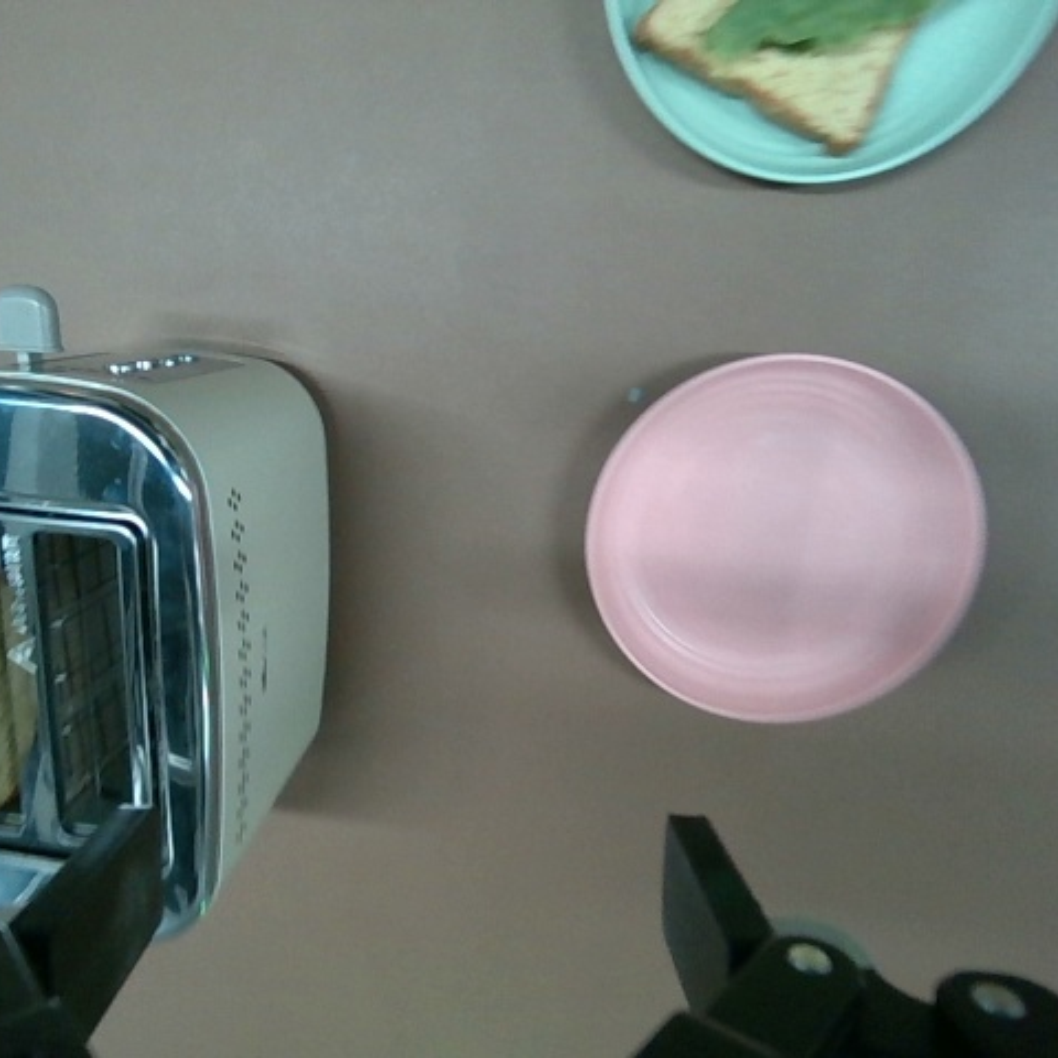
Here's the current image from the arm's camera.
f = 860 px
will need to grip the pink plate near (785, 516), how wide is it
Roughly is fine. It's about 20 cm across.
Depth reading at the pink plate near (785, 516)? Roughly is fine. The camera is 46 cm from the pink plate near (785, 516).
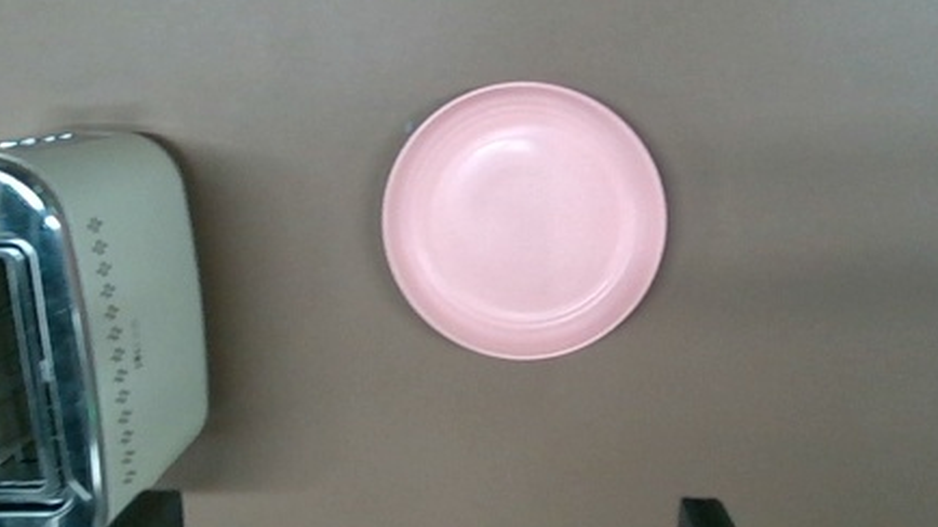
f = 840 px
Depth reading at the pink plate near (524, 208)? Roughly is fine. The camera is 61 cm from the pink plate near (524, 208).
